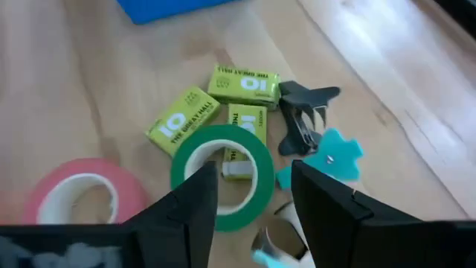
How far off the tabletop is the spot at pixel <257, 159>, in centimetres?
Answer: 3 cm
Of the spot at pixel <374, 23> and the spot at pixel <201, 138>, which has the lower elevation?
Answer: the spot at pixel <374, 23>
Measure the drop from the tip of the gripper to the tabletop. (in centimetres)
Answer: 6 cm
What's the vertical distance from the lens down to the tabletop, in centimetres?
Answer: 17 cm
